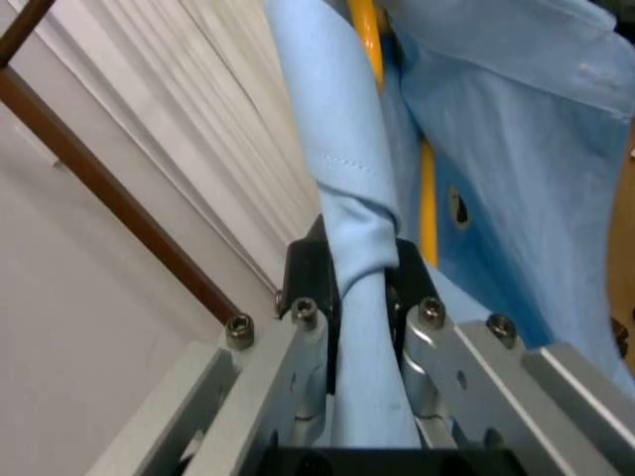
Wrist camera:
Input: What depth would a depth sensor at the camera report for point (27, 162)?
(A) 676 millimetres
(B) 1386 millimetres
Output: A
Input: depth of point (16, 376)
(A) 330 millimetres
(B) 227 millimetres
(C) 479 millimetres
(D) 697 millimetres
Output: C
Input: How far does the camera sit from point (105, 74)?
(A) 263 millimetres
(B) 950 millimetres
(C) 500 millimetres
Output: B
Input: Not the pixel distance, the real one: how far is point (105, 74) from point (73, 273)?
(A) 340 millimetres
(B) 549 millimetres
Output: B
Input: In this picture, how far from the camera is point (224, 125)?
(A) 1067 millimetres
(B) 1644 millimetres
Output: A
